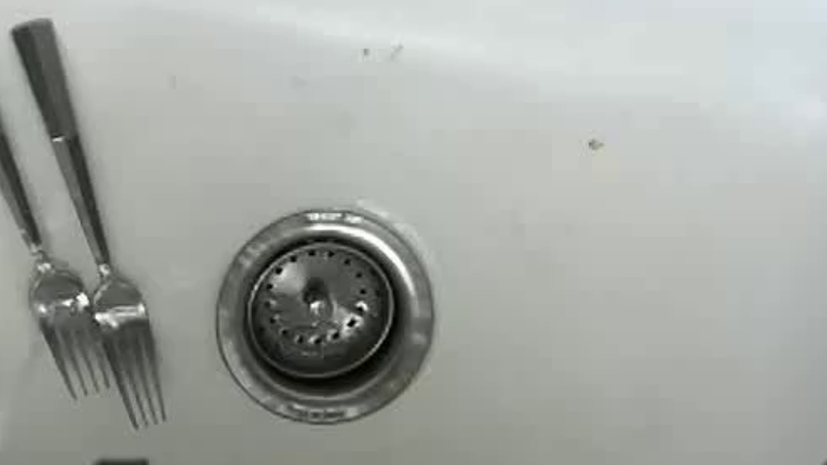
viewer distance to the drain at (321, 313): 652 millimeters
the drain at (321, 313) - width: 114 millimeters
